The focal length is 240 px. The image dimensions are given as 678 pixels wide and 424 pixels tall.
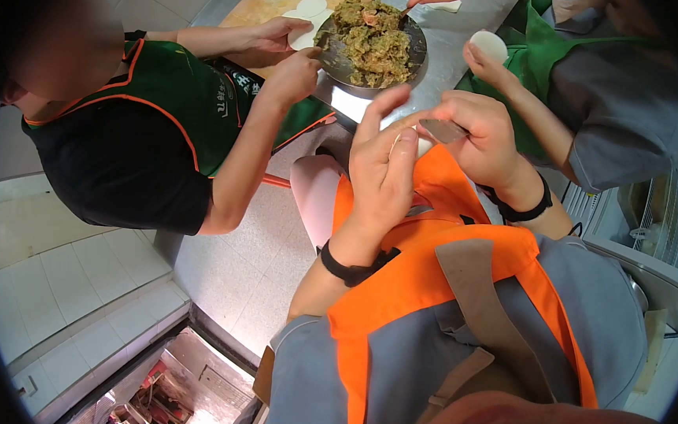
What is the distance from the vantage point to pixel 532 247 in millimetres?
182

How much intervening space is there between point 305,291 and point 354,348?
0.463 feet

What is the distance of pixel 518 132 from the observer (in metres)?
0.466

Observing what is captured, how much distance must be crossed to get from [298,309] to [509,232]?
0.292 meters

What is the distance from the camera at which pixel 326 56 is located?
429 millimetres

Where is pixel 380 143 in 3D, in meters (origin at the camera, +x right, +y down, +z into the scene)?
(0.038, -0.064, 0.215)

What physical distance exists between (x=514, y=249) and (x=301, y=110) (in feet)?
1.653

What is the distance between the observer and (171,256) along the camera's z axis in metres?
1.322

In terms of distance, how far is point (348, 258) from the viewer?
27.9 centimetres

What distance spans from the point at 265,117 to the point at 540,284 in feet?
1.410

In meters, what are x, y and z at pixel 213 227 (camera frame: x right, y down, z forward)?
(-0.214, 0.023, 0.372)

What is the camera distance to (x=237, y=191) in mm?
378

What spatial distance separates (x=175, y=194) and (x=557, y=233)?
54.0 cm

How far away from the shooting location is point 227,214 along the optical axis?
1.252 feet

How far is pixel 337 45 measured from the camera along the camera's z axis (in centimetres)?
42.7

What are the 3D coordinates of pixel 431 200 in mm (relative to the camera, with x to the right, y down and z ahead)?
(195, -26, 489)

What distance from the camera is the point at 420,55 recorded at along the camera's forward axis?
388 millimetres
